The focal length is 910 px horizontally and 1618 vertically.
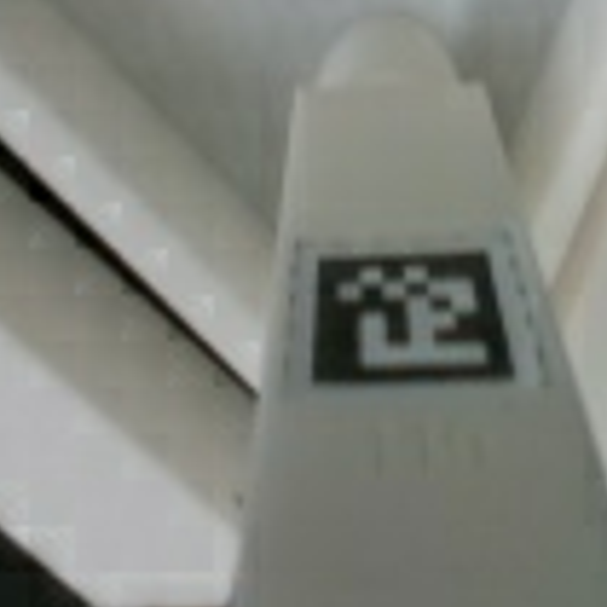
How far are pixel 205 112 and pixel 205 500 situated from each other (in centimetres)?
4.2

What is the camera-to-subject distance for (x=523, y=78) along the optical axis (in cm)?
17.1

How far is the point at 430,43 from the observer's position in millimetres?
165

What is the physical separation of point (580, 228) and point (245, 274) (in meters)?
0.059

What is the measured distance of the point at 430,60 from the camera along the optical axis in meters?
0.162

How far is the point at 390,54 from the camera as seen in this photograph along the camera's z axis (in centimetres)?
16.2

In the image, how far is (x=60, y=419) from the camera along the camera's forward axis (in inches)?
6.32

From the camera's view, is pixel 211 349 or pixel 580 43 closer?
pixel 580 43

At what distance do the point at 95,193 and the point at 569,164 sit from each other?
80 millimetres

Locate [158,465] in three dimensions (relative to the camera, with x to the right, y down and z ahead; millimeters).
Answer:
(-25, 16, 163)

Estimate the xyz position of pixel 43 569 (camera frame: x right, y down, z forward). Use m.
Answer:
(-0.056, 0.032, 0.203)

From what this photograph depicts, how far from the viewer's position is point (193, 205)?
16.8cm

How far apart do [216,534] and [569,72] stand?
0.253ft

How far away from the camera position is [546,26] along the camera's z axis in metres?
0.168

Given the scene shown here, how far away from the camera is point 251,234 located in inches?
6.87
